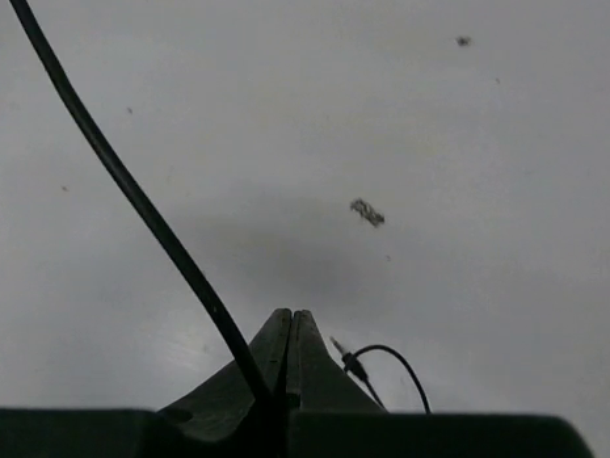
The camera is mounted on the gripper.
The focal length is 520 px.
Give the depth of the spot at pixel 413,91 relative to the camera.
413 millimetres.
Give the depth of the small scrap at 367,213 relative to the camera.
378 millimetres.
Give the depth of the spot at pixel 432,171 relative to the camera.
379 millimetres.
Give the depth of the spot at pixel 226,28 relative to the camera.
495 millimetres.
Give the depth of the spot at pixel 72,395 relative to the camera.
375 millimetres.
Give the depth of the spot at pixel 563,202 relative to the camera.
345 millimetres.
